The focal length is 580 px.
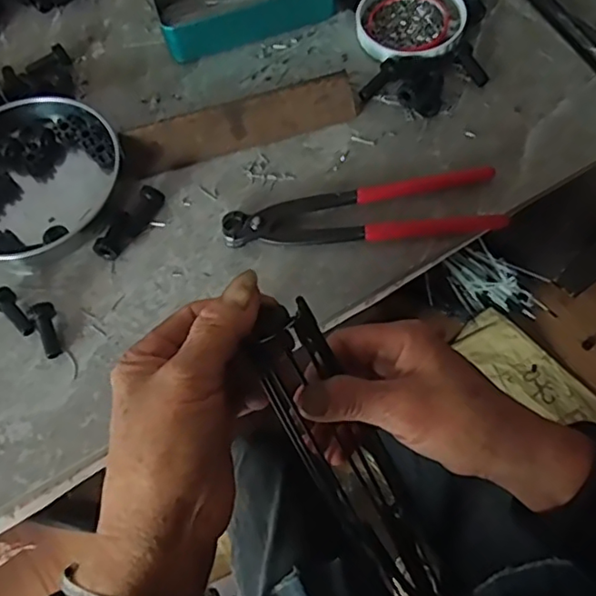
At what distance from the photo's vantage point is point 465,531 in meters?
0.517

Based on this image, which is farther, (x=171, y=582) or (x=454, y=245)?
(x=454, y=245)

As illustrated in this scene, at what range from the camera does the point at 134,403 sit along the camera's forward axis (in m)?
0.250

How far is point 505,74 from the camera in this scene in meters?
0.476

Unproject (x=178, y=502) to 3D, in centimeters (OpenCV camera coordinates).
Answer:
(-4.8, 8.2, 23.3)

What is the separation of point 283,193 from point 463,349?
0.851 m

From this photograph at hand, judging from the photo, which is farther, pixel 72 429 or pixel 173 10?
pixel 173 10

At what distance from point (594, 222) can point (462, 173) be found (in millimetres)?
780

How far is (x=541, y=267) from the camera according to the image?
45.05 inches

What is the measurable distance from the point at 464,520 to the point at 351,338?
0.289m

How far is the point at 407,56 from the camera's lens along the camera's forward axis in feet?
1.557

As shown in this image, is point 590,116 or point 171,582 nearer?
point 171,582

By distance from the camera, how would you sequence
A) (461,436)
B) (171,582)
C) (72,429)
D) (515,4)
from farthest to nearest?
(515,4)
(72,429)
(461,436)
(171,582)

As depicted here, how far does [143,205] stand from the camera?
44.5cm

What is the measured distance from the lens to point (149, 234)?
1.438 ft

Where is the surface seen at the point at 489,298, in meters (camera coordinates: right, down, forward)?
(0.395, 0.001, 1.207)

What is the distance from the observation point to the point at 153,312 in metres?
0.410

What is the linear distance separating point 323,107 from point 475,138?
120 millimetres

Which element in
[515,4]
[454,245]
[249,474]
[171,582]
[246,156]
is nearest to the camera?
[171,582]

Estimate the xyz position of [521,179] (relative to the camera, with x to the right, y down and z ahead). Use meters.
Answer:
(0.164, -0.087, 0.431)

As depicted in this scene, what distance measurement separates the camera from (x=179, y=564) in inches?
9.22

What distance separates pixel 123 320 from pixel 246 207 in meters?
0.123

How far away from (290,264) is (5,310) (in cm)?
20.3
